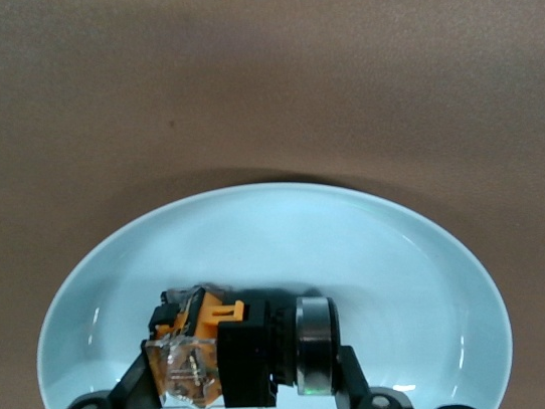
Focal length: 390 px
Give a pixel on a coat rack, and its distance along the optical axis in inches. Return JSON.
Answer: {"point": null, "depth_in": null}
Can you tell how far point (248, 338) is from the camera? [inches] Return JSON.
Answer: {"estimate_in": 5.1}
